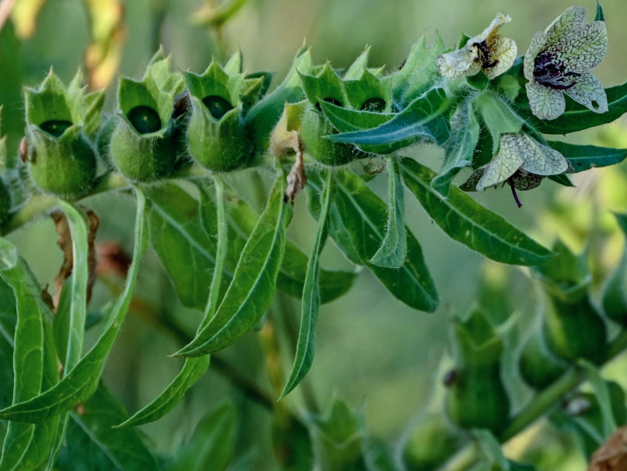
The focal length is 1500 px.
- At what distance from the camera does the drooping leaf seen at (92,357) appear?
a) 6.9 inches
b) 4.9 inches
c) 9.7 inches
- c) 9.7 inches
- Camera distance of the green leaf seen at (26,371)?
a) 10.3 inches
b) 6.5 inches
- a) 10.3 inches
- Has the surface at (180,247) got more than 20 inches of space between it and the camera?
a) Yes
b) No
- b) No
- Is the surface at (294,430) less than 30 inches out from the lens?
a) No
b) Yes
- b) Yes
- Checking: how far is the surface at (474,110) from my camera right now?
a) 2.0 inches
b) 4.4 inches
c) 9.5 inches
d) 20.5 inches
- c) 9.5 inches
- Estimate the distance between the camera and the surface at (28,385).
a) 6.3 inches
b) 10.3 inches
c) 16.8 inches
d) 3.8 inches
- b) 10.3 inches
